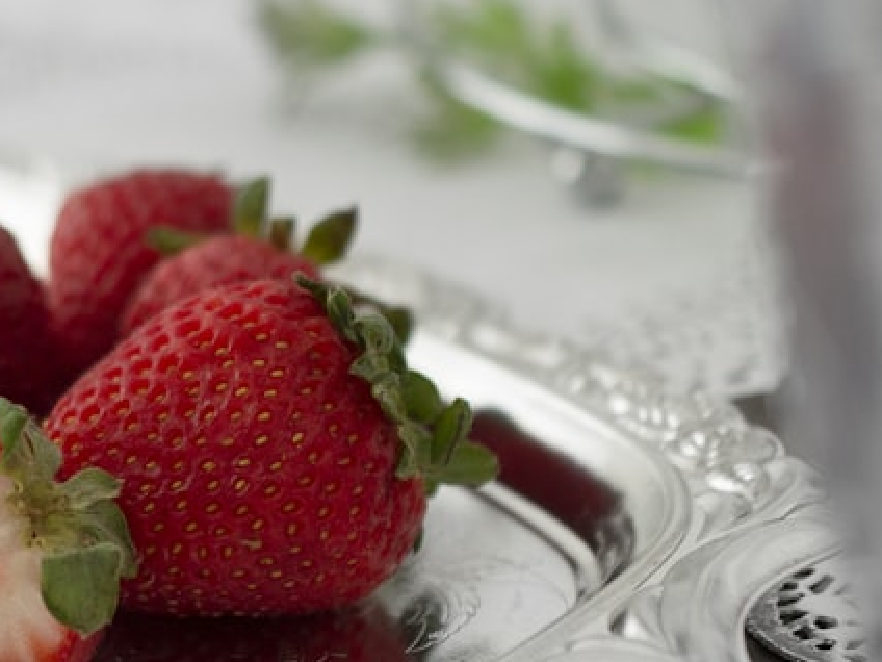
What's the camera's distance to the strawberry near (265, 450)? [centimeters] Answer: In camera coordinates, the strawberry near (265, 450) has a depth of 39.1 cm.
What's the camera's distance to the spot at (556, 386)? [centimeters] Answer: In camera coordinates, the spot at (556, 386) has a depth of 44.0 cm.
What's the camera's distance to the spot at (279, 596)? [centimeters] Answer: In camera coordinates, the spot at (279, 596) has a depth of 40.0 cm.
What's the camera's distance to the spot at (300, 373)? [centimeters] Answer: In camera coordinates, the spot at (300, 373) has a depth of 39.1 cm.
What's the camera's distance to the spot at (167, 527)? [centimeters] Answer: In camera coordinates, the spot at (167, 527) has a depth of 39.6 cm.
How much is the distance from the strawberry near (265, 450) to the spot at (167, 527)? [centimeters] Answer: Taking depth into account, the strawberry near (265, 450) and the spot at (167, 527) are 1.3 cm apart.
